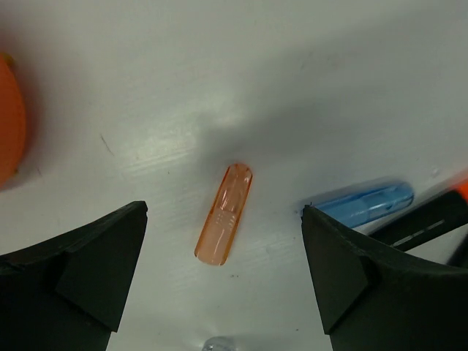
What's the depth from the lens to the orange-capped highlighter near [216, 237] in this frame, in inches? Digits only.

9

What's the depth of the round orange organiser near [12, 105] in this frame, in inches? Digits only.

8

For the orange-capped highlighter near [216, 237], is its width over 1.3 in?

no

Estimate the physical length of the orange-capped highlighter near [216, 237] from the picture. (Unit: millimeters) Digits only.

85

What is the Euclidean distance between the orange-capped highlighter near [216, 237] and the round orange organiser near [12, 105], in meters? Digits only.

0.17

